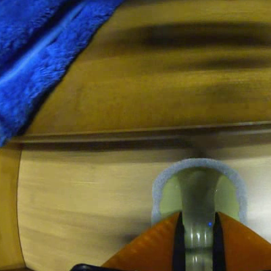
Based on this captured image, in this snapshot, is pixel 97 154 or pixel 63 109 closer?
pixel 63 109

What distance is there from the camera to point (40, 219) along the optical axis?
0.235 metres

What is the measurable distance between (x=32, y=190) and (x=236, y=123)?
259 millimetres

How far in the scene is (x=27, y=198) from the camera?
25.2cm

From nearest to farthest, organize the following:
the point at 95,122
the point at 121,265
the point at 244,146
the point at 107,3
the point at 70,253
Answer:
the point at 121,265, the point at 95,122, the point at 107,3, the point at 244,146, the point at 70,253

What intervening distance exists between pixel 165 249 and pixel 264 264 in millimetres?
44

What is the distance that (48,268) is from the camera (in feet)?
0.692

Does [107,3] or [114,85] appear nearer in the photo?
[114,85]

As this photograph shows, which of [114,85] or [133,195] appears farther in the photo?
[133,195]

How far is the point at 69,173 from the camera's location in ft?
0.797

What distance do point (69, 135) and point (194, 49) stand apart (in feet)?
0.266

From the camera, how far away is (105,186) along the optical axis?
22.3 cm

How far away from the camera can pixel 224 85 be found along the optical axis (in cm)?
9.1

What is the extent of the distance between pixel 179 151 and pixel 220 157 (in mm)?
40

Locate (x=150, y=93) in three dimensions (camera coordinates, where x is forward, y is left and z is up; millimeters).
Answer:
(102, -7, 23)

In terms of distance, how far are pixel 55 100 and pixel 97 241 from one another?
0.165 m

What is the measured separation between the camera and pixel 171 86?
10.0 centimetres

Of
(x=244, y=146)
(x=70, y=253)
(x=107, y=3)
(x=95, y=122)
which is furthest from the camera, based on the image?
(x=70, y=253)

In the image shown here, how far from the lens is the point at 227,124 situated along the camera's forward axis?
0.083 meters

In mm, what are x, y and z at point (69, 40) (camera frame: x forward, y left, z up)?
(124, 46, 65)

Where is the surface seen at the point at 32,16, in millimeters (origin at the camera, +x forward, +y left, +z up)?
(101, 68, 76)

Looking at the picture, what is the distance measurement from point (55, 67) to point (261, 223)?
0.676 feet

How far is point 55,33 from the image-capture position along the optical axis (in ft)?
0.393
